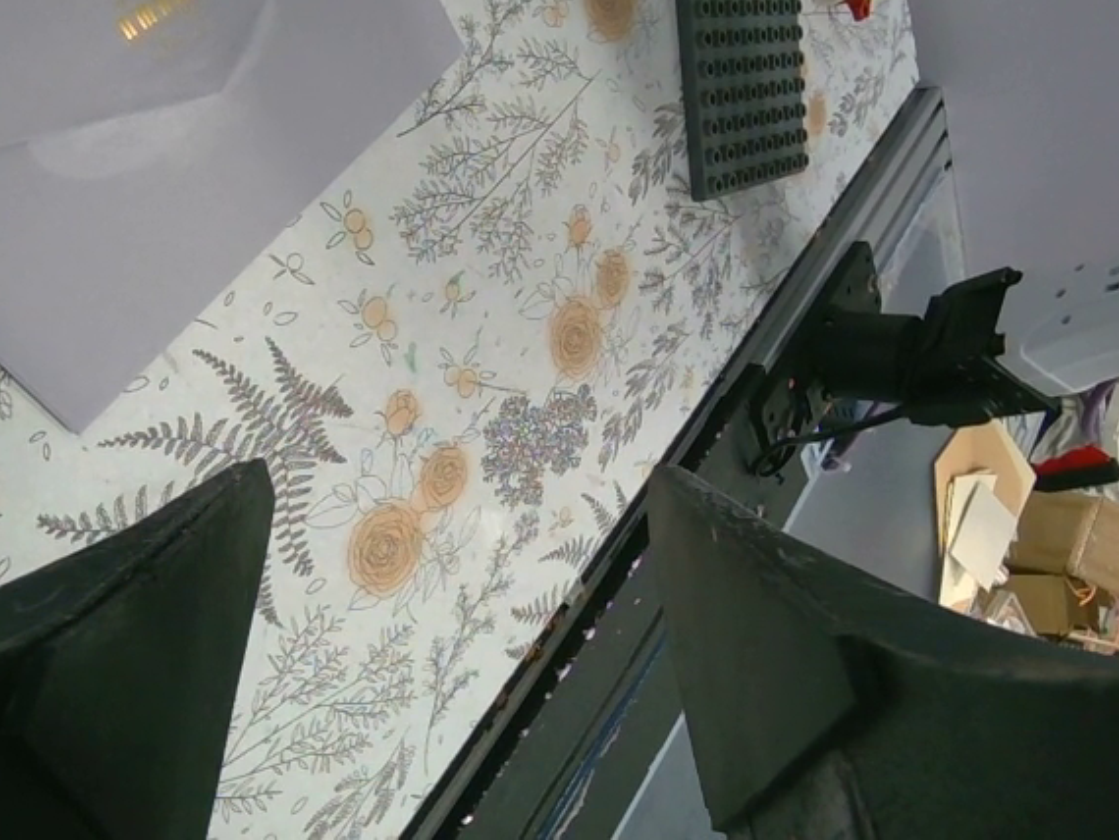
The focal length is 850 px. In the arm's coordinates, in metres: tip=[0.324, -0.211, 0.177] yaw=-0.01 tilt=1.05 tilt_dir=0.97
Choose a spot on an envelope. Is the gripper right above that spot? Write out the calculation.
Envelope: pixel (75, 148)
Going straight down, the gripper lands at: (103, 409)
Offset right in the image ≈ -0.008 m
Offset up in the image ≈ 0.080 m
Image right, in the arm's axes = (cos(yaw), sin(yaw)) = (cos(-0.01), sin(-0.01)) = (1.000, -0.010)
Image up, in the arm's axes = (-sin(yaw), cos(yaw)) = (0.010, 1.000)
Move = offset right × image right + offset up × image up = -0.008 × (1.000, -0.010) + 0.080 × (0.010, 1.000) = (-0.007, 0.080) m
Goal = tip + move = (0.324, -0.211) + (-0.007, 0.080) = (0.317, -0.131) m
Length of the move = √((-0.007)² + 0.080²) = 0.080 m
Lined up (within 0.02 m)? 0.080 ≥ 0.02, so no
